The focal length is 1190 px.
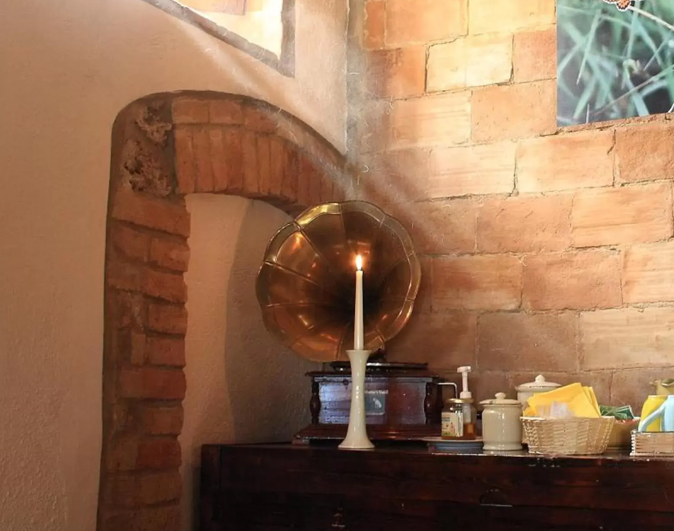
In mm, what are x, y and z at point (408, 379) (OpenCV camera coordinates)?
(219, 345, 3666)

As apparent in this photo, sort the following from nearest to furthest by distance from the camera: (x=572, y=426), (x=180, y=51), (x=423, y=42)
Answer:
(x=572, y=426)
(x=180, y=51)
(x=423, y=42)

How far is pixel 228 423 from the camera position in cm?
379

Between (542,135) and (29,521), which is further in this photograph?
(542,135)

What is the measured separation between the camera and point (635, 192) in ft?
12.4

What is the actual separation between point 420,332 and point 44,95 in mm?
1625

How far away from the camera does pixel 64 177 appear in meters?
3.17

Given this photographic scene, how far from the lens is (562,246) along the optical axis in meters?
3.89

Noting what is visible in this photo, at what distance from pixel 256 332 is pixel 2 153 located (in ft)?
3.93

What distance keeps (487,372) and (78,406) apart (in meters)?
1.44

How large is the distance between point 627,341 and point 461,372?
1.75 feet

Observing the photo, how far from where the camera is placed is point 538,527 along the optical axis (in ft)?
9.74

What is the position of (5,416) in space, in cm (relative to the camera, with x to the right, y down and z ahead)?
(-80, 36, 299)

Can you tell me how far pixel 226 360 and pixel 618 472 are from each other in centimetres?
140

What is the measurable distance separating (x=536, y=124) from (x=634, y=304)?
2.29 ft

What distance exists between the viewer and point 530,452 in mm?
3062

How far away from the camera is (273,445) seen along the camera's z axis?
11.6 ft

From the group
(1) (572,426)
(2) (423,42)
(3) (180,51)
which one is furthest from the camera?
(2) (423,42)

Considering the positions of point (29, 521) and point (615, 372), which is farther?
point (615, 372)

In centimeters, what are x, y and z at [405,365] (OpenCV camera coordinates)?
(22, 31, 373)

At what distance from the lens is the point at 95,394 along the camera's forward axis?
10.6ft

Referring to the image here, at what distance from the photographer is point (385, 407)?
12.1 ft
